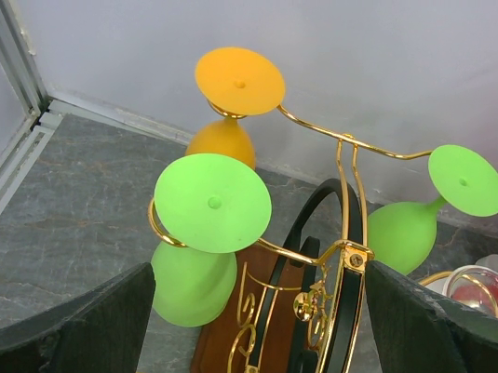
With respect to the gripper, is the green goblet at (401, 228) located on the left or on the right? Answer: right
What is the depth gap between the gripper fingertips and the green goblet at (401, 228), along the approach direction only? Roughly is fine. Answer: 15 cm
